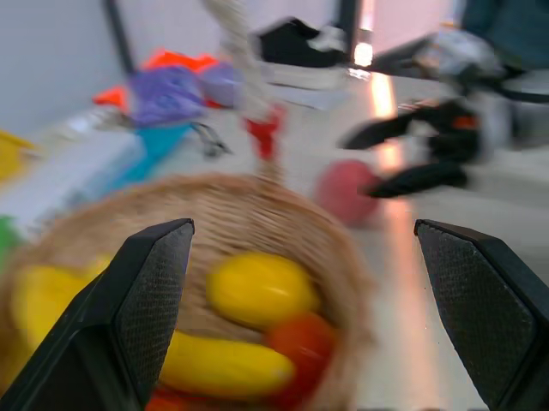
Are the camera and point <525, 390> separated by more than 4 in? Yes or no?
no
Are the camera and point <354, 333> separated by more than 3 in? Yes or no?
yes
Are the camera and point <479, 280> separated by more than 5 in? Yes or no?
no
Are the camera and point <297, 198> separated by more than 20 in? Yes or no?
no
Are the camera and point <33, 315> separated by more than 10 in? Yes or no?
no
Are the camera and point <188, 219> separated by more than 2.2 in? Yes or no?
yes
